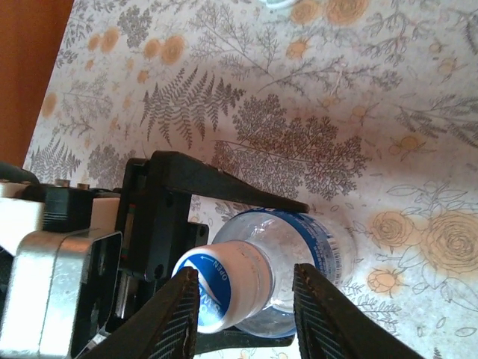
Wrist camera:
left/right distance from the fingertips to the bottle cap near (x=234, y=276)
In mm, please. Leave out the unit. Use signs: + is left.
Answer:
4
